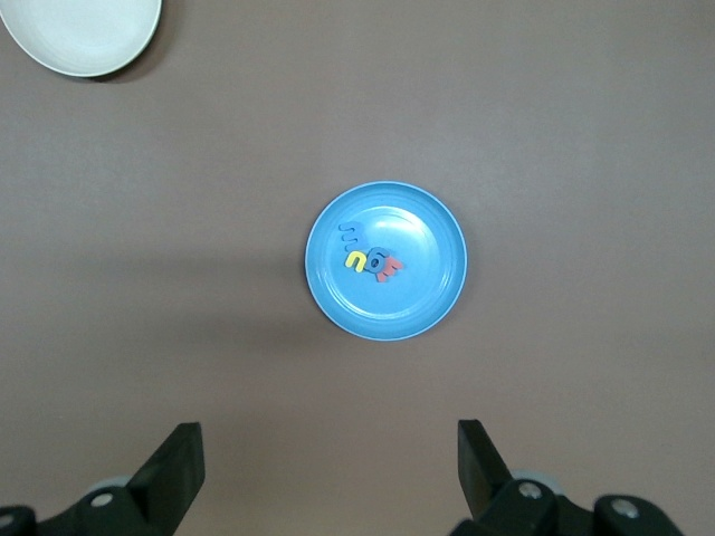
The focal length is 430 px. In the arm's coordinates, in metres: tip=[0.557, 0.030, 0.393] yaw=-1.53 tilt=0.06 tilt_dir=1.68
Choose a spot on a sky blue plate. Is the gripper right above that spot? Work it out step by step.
Sky blue plate: pixel (419, 290)
Spot straight below the gripper: (366, 280)
Offset right in the picture ≈ 0.067 m
Offset up in the picture ≈ -0.014 m
Picture right, in the arm's axes = (cos(yaw), sin(yaw)) = (cos(-1.53), sin(-1.53)) = (0.041, -0.999)
Picture up, in the arm's axes = (-sin(yaw), cos(yaw)) = (0.999, 0.041)
Move = offset right × picture right + offset up × picture up = 0.067 × (0.041, -0.999) + (-0.014) × (0.999, 0.041) = (-0.011, -0.068) m
Target = tip + move = (0.557, 0.030) + (-0.011, -0.068) = (0.546, -0.038) m
Length of the move = √((-0.011)² + (-0.068)²) = 0.069 m
Lined up (within 0.02 m)? 0.069 ≥ 0.02, so no
